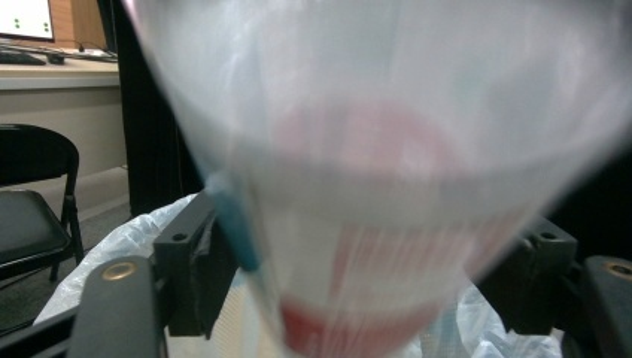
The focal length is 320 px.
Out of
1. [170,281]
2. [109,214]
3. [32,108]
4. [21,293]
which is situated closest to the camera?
[170,281]

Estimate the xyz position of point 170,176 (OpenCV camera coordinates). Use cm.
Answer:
(-73.9, -1.2, 163.7)

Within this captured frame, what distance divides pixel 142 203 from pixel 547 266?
1.76m

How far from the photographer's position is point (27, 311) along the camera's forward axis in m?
1.14

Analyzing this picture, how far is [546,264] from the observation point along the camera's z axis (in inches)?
2.78

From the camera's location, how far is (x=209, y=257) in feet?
0.24

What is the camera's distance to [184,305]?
0.07 meters

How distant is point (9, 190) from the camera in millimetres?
1164

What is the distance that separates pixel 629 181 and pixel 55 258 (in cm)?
149.1

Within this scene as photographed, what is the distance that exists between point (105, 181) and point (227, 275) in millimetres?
2250

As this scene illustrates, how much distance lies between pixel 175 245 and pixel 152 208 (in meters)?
1.76

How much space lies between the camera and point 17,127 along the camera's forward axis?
27.50 inches

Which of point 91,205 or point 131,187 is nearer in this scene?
point 131,187

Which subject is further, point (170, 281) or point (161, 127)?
point (161, 127)

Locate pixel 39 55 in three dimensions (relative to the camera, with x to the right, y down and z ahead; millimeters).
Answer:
(-1260, -560, 1461)

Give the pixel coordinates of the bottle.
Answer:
(373, 224)

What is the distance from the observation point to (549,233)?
7.2cm

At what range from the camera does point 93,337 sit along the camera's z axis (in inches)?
1.93
